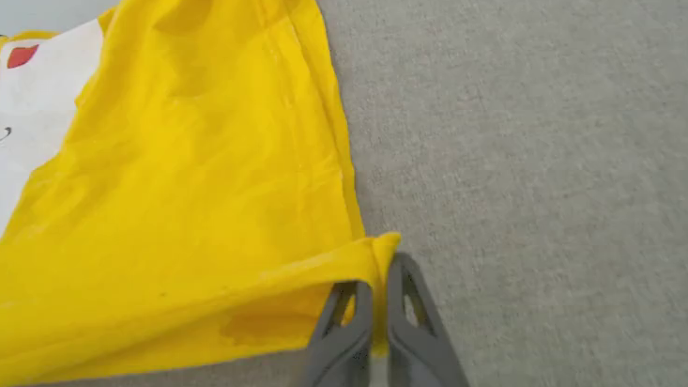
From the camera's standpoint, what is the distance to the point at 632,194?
0.15m

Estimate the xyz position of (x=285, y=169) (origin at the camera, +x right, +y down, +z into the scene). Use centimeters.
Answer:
(-2.3, -0.9, 18.4)

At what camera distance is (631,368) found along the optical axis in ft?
0.40

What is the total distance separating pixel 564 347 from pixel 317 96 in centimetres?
13.6

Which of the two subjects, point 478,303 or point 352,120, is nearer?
point 478,303

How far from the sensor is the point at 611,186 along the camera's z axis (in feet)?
0.51

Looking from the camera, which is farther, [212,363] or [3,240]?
[3,240]

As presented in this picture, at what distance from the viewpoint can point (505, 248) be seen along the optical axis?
0.497 ft

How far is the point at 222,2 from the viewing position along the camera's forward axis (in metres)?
0.26

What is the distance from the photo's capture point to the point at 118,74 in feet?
0.77

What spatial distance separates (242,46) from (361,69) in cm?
6.2

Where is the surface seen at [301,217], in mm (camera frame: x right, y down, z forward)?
(-15, 9, 169)

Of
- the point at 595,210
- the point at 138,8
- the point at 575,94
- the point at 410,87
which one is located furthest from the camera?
the point at 138,8

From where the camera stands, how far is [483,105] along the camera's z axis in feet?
0.63

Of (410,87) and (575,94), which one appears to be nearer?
(575,94)

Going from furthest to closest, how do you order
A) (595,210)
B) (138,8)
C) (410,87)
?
(138,8) > (410,87) > (595,210)

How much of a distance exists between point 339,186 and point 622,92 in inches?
4.73

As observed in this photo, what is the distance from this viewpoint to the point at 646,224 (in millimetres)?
144

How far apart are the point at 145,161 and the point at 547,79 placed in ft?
0.57

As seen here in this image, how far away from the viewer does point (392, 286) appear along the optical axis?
9.2 cm

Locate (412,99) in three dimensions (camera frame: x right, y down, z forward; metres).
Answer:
(0.030, -0.042, 0.204)

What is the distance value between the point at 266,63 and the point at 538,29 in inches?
5.11

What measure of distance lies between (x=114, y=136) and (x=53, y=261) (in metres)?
0.06
